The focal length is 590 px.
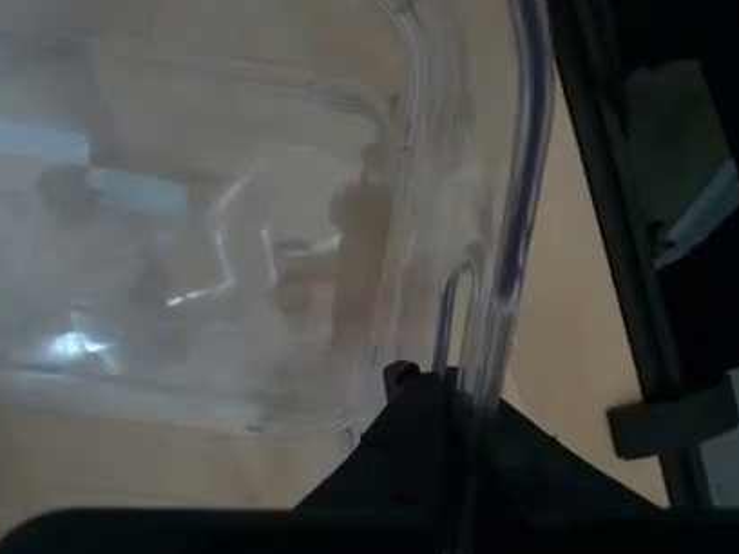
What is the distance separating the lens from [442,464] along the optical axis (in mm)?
71

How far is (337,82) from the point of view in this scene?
255mm

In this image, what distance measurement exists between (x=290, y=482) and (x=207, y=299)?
97mm

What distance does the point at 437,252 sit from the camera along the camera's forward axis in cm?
26.3

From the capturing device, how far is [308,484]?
28.1cm

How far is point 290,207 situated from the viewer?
26.0cm

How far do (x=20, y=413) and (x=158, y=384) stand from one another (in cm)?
6.7

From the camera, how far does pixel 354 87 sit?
25.5cm

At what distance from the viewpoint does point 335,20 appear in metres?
0.25

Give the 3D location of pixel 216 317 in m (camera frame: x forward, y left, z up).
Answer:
(0.269, 0.069, -0.019)

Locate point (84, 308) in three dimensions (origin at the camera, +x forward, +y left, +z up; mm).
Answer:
(268, 128, -15)

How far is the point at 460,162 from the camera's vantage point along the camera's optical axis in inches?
10.13

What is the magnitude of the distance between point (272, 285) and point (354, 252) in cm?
4.0

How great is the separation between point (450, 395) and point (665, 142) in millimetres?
228

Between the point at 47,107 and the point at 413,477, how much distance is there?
0.836 feet

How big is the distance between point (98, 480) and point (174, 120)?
0.17 meters

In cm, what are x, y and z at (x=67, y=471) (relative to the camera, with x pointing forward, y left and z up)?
(28.1, 14.4, -9.3)

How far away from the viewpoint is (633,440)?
0.28 metres
